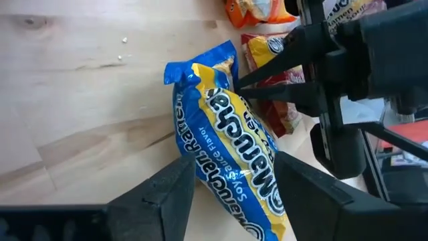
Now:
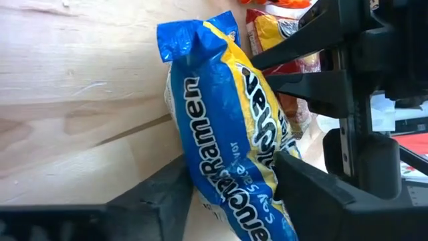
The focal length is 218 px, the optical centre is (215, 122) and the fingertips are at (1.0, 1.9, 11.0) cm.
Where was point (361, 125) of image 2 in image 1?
[333, 120]
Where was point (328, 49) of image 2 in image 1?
[306, 64]
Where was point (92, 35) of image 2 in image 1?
[136, 75]
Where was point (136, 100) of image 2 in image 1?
[167, 115]
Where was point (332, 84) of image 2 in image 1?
[306, 92]
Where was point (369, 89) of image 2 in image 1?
[336, 92]
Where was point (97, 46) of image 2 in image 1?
[140, 82]
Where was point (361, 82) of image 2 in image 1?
[330, 87]
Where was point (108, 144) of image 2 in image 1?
[152, 146]
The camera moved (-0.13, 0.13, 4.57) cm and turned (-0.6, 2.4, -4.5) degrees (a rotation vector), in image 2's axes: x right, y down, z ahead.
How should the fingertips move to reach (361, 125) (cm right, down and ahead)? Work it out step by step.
Same point in image 1: (333, 120)
Lens distortion: small
Without the rotation = (333, 120) rotated by (0.6, -2.4, 4.5) degrees = (321, 126)
Shift in x = 321 - 361 = -40 px
Pixels from centre = 321 - 215 = 106 px
Depth = (focal length * move right - pixels from centre * move ahead) / shift = (218 * (-0.13) - 106 * 4.57) / (-40) = (-28.34 - 484.42) / (-40) = -512.76 / (-40) = 12.8 cm
Right of the camera = (x - centre x) * depth / focal length = (361 - 215) * 12.8 / 218 = 8.6 cm
Down from the camera = (y - centre y) * depth / focal length = (125 - 122) * 12.8 / 218 = 0.2 cm
Offset = (right, down, depth) - fingertips = (8.6, 0.2, 12.8) - (1.0, 1.9, 11.0) = (7.6, -1.7, 1.8) cm
Between the fingers? no
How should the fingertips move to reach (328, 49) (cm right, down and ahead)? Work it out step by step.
Same point in image 1: (306, 64)
Lens distortion: small
Without the rotation = (306, 64) rotated by (0.6, -2.4, 4.5) degrees = (300, 69)
Shift in x = 300 - 328 = -28 px
Pixels from centre = 300 - 215 = 85 px
Depth = (focal length * move right - pixels from centre * move ahead) / shift = (218 * (-0.13) - 85 * 4.57) / (-28) = (-28.34 - 388.45) / (-28) = -416.79 / (-28) = 14.9 cm
Right of the camera = (x - centre x) * depth / focal length = (328 - 215) * 14.9 / 218 = 7.7 cm
Down from the camera = (y - centre y) * depth / focal length = (49 - 122) * 14.9 / 218 = -5.0 cm
Offset = (right, down, depth) - fingertips = (7.7, -5.0, 14.9) - (1.0, 1.9, 11.0) = (6.7, -6.9, 3.9) cm
Between the fingers? no
